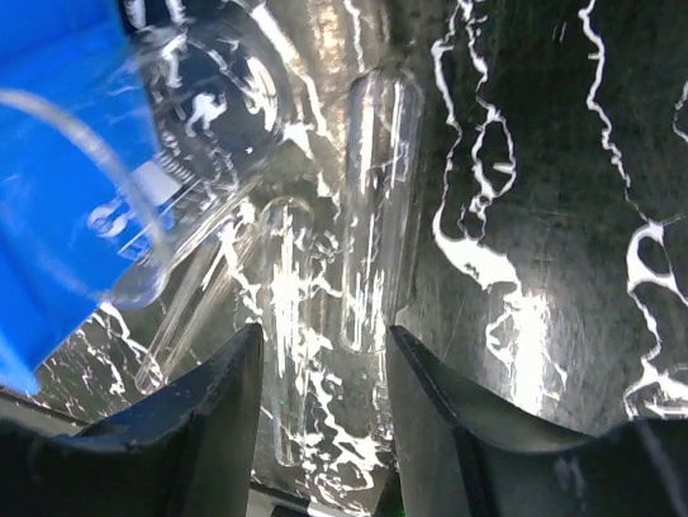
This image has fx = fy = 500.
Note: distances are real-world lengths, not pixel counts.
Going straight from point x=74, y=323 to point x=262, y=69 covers 10.2 centimeters.
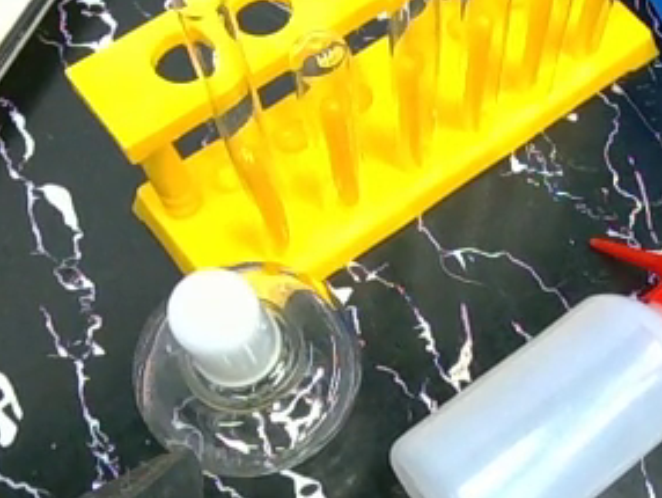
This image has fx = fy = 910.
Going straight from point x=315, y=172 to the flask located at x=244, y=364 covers 10.9 centimeters.
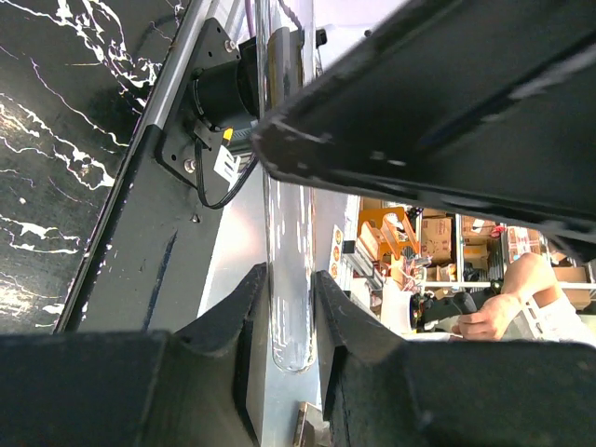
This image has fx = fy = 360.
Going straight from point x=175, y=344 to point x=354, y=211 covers 83.2 centimeters.
